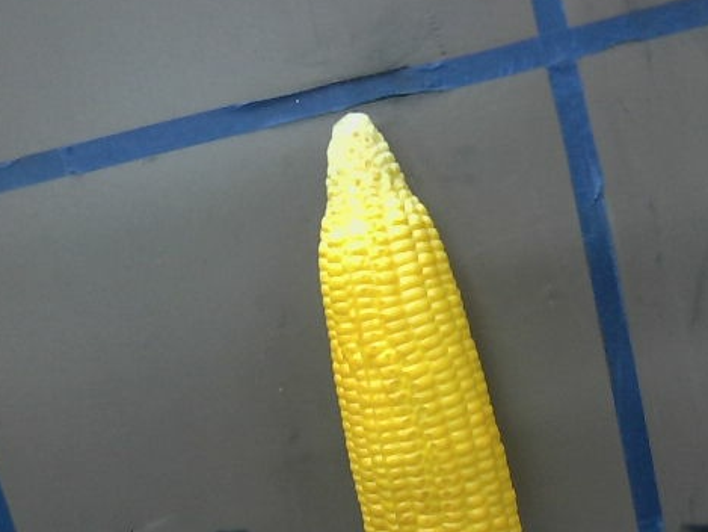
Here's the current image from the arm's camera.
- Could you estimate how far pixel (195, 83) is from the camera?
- about 0.246 metres
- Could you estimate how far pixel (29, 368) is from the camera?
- about 0.263 metres
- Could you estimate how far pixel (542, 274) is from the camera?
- about 0.242 metres
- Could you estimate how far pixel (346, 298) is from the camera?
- about 0.214 metres
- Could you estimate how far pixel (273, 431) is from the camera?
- about 0.257 metres
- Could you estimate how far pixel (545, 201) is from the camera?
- about 0.239 metres
